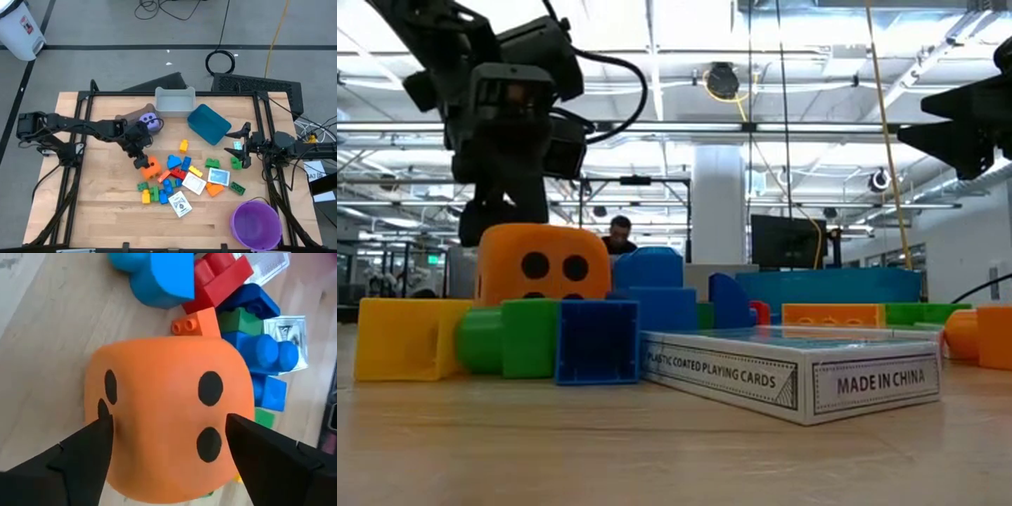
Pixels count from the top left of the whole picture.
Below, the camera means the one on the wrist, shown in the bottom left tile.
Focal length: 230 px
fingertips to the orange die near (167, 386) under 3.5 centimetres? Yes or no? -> yes
